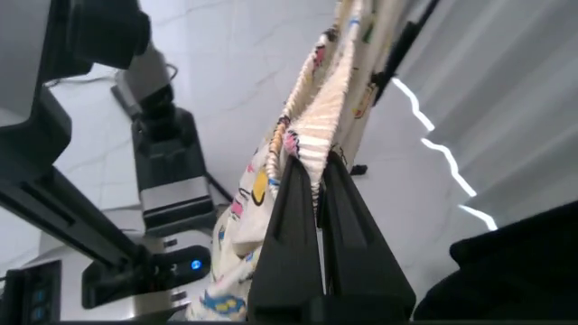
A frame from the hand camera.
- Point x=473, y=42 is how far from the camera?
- around 1.36 meters
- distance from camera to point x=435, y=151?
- around 1.60 meters
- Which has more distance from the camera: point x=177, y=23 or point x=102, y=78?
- point x=177, y=23
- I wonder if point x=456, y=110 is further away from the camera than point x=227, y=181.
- yep
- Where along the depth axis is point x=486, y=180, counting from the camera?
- around 1.39 meters
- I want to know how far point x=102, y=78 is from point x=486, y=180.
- around 1.89 meters
